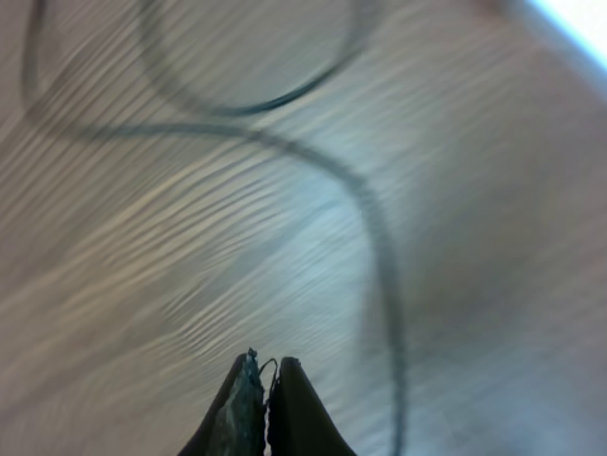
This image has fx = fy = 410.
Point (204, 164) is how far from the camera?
272 millimetres
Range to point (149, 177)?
280 millimetres
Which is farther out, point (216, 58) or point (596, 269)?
point (216, 58)
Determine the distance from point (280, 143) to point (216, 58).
73 millimetres
